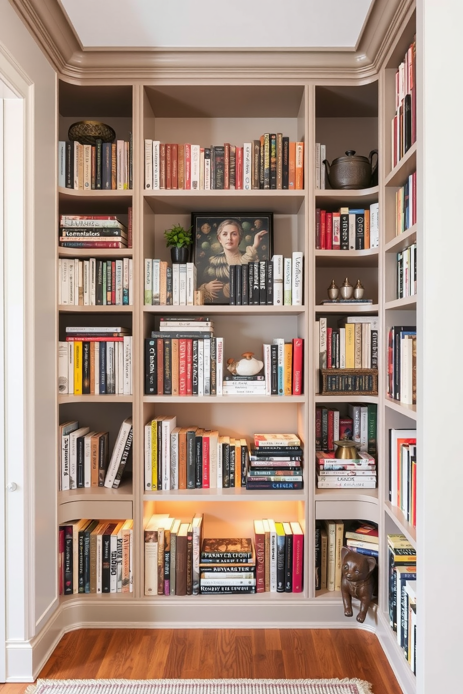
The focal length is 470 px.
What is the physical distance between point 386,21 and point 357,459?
71.2 inches

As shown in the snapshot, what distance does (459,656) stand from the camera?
1249mm

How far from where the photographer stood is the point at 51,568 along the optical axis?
203cm

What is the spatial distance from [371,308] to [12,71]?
1.70 metres

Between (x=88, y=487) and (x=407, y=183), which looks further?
(x=88, y=487)

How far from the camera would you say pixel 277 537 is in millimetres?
2172

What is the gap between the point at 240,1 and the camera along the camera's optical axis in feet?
5.71

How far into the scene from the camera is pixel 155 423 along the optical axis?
2.19 meters

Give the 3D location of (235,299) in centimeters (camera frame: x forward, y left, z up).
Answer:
(220, -2, 22)

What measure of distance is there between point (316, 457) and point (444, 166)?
4.61ft

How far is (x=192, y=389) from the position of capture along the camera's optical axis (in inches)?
86.2

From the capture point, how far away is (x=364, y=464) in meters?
2.18

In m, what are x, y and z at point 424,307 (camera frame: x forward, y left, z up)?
(1.30, -0.53, 0.11)

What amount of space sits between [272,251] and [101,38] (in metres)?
1.19

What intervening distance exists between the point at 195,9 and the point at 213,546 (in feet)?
7.50

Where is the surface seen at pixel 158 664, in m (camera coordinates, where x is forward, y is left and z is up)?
(1.89, 0.29, -1.28)

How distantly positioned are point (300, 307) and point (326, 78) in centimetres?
104

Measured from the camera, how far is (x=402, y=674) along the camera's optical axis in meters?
1.75

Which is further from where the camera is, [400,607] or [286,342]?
[286,342]

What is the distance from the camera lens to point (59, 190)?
6.95ft
